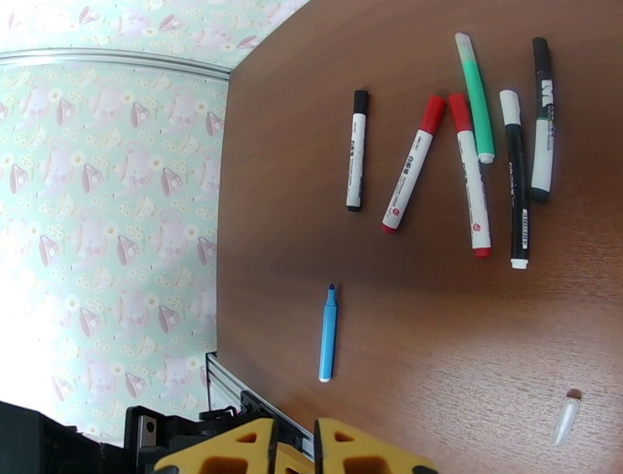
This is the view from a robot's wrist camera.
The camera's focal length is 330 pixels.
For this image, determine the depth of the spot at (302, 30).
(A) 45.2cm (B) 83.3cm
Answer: (A)
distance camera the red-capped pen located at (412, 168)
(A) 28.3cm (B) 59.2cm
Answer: (A)
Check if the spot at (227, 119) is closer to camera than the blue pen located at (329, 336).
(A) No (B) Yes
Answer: (A)
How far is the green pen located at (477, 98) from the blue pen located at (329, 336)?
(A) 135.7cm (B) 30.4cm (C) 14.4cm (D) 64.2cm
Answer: (B)
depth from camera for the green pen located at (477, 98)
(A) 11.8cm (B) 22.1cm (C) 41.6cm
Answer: (B)
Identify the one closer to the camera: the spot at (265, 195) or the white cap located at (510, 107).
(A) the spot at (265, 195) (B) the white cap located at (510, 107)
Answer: (B)
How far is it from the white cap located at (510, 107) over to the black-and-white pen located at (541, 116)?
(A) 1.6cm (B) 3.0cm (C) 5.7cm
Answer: (B)
